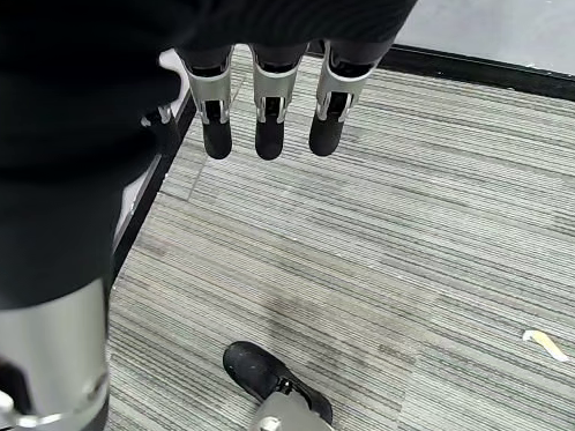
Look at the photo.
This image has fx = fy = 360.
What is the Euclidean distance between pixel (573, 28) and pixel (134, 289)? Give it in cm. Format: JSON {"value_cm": 81.1}
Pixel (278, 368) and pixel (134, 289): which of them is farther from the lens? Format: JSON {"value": "pixel (134, 289)"}
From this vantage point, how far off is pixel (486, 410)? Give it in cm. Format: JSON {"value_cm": 54.7}
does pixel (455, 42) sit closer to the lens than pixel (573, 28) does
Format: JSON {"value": false}
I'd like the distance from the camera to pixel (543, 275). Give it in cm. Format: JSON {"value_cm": 60.2}
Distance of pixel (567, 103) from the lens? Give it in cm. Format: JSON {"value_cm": 69.0}
